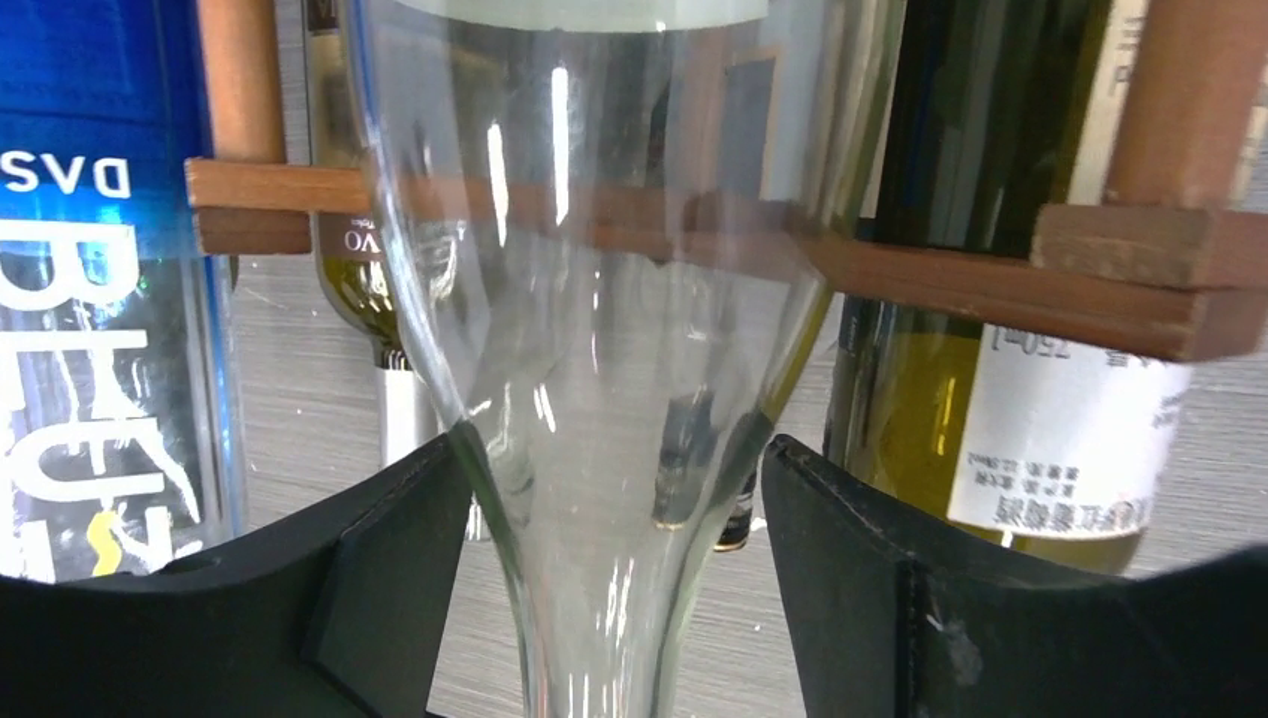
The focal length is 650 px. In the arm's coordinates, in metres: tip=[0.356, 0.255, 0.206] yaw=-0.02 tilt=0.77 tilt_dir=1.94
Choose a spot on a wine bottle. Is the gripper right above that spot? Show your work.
Wine bottle: pixel (597, 374)
Spot straight below the gripper: (613, 445)
Error right in the picture ≈ 0.005 m (measured parallel to the ground, though from here the point appears left of the landing spot)
Error up in the picture ≈ 0.021 m
Picture right, in the arm's axes = (cos(yaw), sin(yaw)) = (cos(-0.02), sin(-0.02)) = (1.000, -0.020)
Picture up, in the arm's axes = (-sin(yaw), cos(yaw)) = (0.020, 1.000)
Move = error right × picture right + error up × picture up = 0.005 × (1.000, -0.020) + 0.021 × (0.020, 1.000) = (0.005, 0.021) m
New position = tip + move = (0.356, 0.255) + (0.005, 0.021) = (0.361, 0.276) m
Distance to move = √(0.005² + 0.021²) = 0.022 m
Lined up (within 0.02 m)? 0.022 ≥ 0.02, so no
